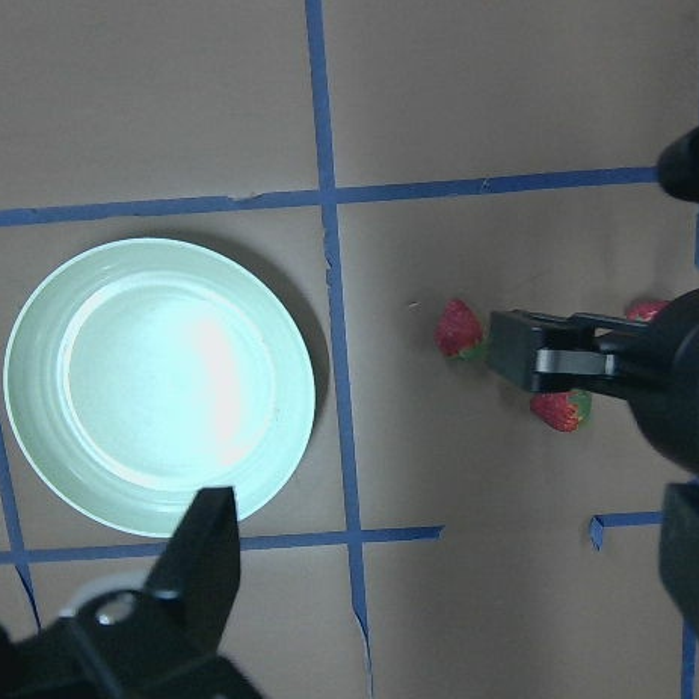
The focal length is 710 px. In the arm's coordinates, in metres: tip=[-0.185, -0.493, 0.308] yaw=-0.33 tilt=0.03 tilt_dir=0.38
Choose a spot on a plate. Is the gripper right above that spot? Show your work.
Plate: at (159, 378)
Where the gripper would land: (414, 305)
Error right in the picture: about -0.171 m
Error up in the picture: about -0.045 m
Picture right, in the arm's axes = (cos(yaw), sin(yaw)) = (cos(-0.33), sin(-0.33)) = (0.946, -0.324)
Picture up, in the arm's axes = (-sin(yaw), cos(yaw)) = (0.324, 0.946)
Move = error right * picture right + error up * picture up = -0.171 * (0.946, -0.324) + (-0.045) * (0.324, 0.946) = (-0.176, 0.013) m
Goal = tip + move = (-0.185, -0.493) + (-0.176, 0.013) = (-0.361, -0.480) m
Length of the move = sqrt((-0.176)^2 + 0.013^2) = 0.176 m
Lined up (within 0.02 m)? 0.176 >= 0.02, so no
